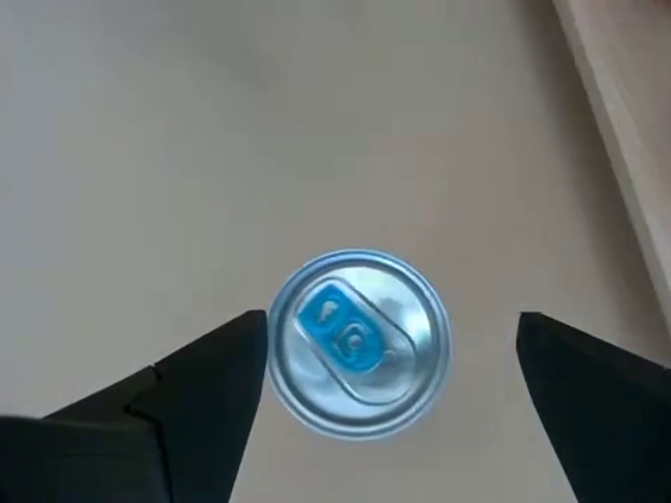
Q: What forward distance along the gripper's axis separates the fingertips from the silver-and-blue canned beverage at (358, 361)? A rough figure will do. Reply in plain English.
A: I'd say 10 mm.
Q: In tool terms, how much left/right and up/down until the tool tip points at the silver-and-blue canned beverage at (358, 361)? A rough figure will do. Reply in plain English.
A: 9 mm to the left and 15 mm down should do it.
